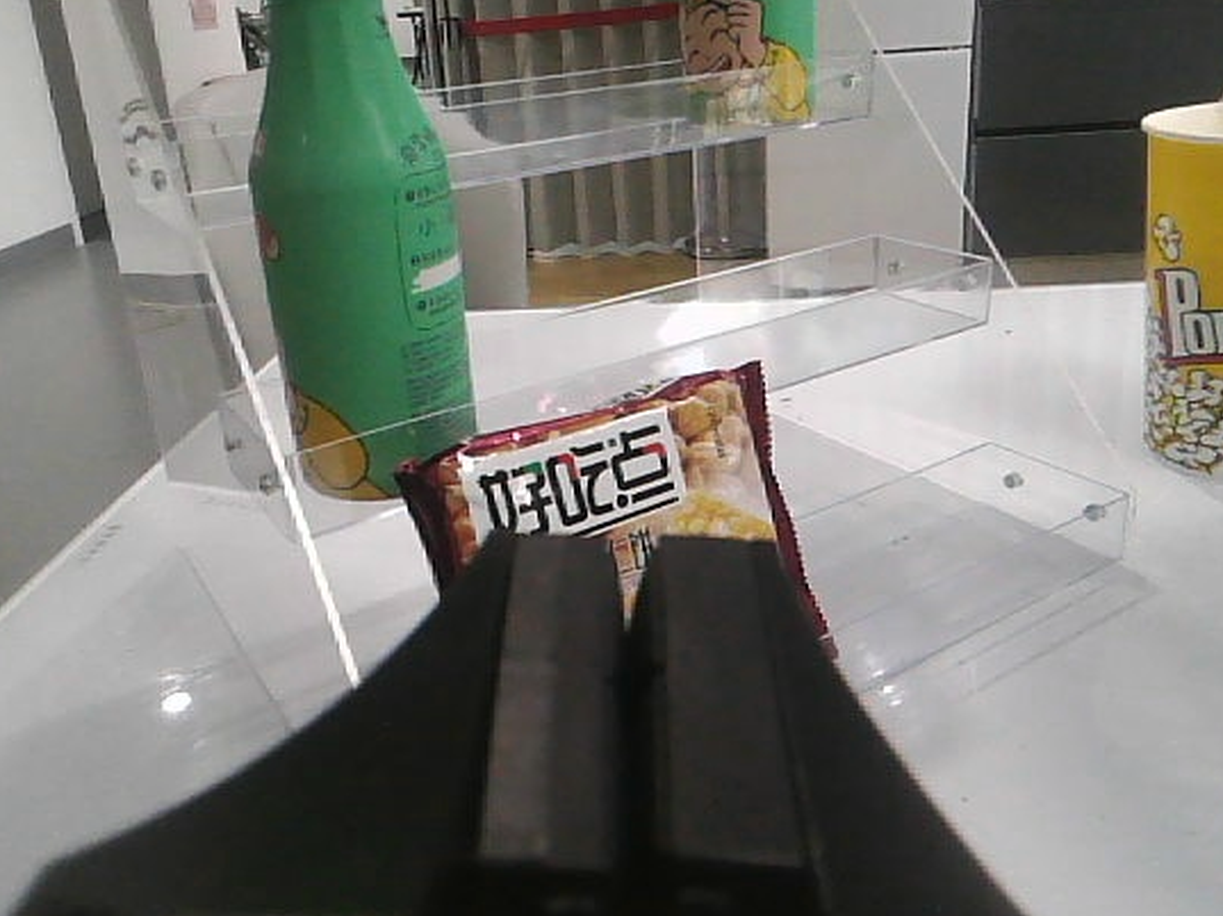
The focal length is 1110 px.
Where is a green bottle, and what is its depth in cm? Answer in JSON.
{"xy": [349, 172], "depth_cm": 35.3}
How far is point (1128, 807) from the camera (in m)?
0.367
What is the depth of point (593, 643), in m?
0.095
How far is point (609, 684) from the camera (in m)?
0.090
